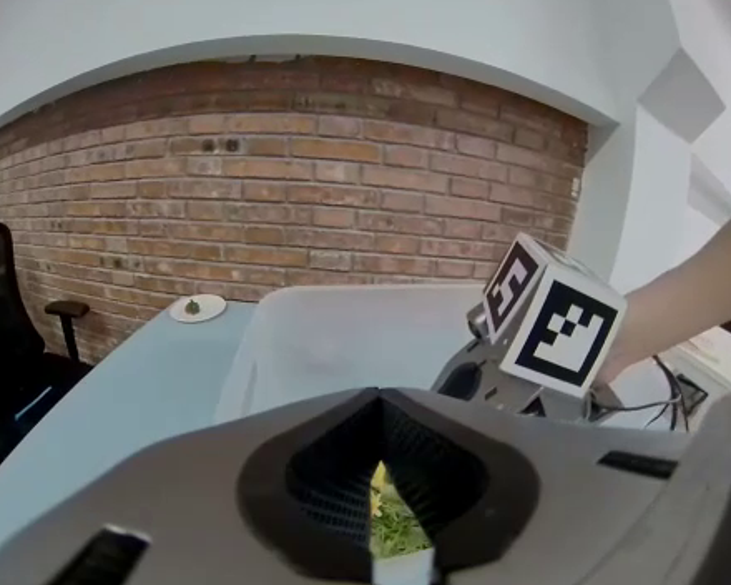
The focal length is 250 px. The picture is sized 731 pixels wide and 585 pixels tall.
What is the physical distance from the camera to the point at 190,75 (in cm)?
42.7

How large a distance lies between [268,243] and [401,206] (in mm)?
365

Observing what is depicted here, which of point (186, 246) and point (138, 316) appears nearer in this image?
point (186, 246)

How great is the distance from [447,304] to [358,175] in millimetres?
419

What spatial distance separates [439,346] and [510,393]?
0.207m

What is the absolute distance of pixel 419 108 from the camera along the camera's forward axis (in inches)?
20.45

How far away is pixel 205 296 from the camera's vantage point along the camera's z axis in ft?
2.182

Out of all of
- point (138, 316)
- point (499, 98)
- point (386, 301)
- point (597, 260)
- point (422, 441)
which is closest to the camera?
point (422, 441)

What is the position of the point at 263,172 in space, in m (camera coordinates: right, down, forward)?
(-0.259, -0.299, 0.557)

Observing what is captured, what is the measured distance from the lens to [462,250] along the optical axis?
26.64 inches

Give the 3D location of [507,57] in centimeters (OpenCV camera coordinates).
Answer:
(32.1, -51.4, 36.8)

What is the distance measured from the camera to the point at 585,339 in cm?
11.3

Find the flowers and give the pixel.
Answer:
(391, 509)

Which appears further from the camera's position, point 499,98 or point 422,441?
point 499,98

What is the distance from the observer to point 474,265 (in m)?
0.697

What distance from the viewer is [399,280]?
27.55 inches

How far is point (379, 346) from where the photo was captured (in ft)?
1.086

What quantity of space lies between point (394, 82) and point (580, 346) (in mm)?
665
